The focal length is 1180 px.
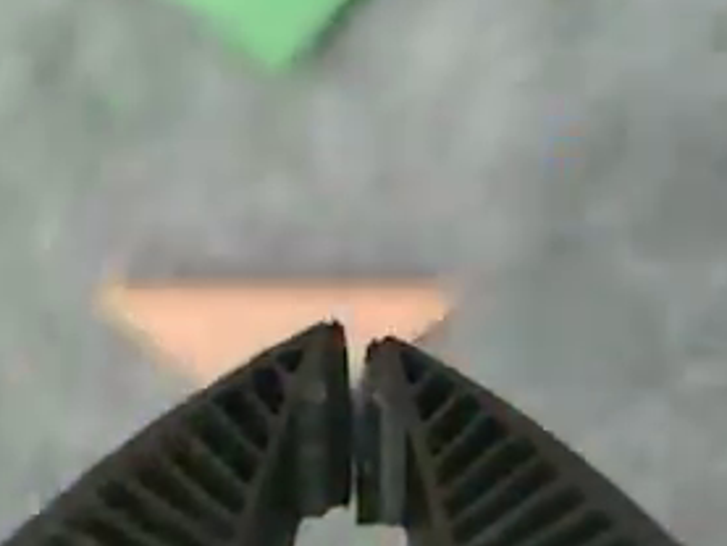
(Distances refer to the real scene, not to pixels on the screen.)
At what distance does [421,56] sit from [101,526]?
3.17 inches

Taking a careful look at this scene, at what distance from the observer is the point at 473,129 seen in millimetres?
160

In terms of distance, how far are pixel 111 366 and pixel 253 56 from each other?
0.165 ft

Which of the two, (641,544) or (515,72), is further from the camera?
(515,72)

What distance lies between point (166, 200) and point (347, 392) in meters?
0.05

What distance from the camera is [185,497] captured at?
0.10 m

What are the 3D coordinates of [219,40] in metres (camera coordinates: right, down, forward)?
(-0.019, -0.031, 0.155)

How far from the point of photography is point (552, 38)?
0.15 meters

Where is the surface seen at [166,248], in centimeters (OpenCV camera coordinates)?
(-2.7, -0.4, 16.7)

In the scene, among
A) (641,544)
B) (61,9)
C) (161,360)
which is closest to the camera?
(641,544)

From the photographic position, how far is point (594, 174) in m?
0.16

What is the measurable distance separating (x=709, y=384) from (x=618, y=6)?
2.34 inches

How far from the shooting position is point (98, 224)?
0.17 metres

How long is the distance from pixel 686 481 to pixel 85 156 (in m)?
0.10

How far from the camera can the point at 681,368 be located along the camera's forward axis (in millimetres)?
175

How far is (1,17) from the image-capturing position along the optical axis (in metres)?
0.15

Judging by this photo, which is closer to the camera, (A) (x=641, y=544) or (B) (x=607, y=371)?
(A) (x=641, y=544)

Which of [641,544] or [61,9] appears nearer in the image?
[641,544]

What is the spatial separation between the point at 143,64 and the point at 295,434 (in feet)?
0.21

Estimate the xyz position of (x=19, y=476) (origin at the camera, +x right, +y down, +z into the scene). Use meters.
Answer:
(-0.050, 0.030, 0.181)

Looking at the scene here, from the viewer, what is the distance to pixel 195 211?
0.16 metres

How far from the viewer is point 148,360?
173 millimetres

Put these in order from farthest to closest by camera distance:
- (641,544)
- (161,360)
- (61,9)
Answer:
(161,360)
(61,9)
(641,544)
